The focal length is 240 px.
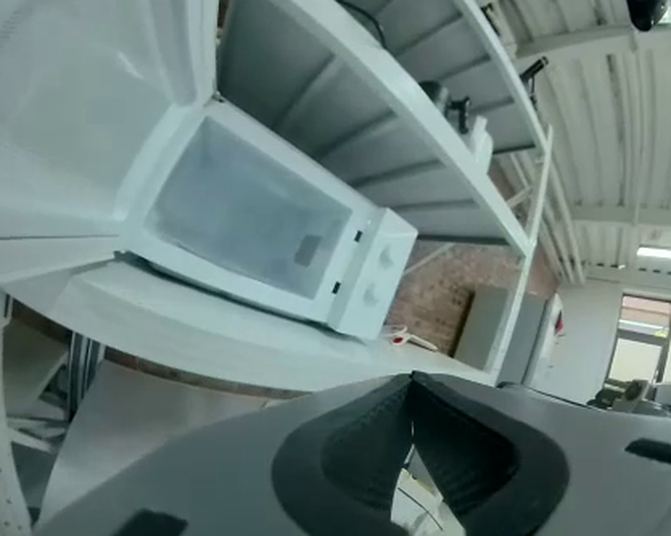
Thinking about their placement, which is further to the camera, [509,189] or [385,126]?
[509,189]

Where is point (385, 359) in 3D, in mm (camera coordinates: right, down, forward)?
(85, 168, 422)

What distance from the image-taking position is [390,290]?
469 millimetres

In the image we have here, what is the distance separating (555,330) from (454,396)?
1944mm

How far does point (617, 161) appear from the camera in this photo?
3.550ft

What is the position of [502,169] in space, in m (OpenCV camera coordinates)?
(1.418, -0.868, 1.675)

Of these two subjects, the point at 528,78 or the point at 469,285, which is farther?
the point at 469,285

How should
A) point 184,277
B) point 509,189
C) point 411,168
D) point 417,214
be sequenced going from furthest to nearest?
point 509,189
point 417,214
point 411,168
point 184,277

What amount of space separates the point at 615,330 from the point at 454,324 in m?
3.411

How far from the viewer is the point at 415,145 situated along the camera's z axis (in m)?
0.447

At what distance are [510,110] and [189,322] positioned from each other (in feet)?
3.168

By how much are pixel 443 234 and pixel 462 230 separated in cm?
10.8

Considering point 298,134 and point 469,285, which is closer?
point 298,134

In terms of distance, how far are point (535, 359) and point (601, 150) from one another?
6.138ft

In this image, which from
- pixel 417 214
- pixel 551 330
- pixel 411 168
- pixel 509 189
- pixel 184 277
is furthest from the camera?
pixel 509 189

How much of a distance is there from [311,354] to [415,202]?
56.5 centimetres

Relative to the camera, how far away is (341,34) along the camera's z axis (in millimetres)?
252

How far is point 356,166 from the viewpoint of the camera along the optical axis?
26.18 inches

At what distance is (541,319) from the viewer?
1.159 m

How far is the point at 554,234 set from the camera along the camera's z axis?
2183mm

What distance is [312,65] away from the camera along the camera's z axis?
35.2 cm

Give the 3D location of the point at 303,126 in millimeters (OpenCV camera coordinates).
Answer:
(-97, -360, 583)

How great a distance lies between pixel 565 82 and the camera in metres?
0.879
